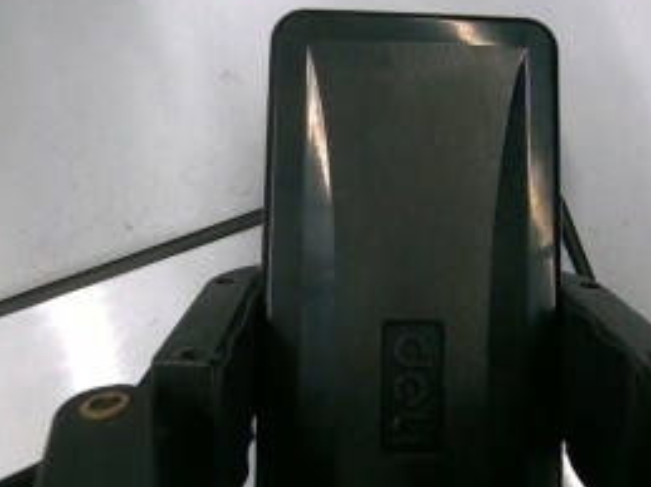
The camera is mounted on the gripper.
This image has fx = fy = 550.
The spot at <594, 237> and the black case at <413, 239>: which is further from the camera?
The spot at <594, 237>.
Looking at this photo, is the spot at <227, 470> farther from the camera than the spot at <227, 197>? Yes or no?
No.
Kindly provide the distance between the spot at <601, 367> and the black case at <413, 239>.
Around 30 mm.
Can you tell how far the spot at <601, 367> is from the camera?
Around 67 mm.
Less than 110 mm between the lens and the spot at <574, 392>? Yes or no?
Yes.
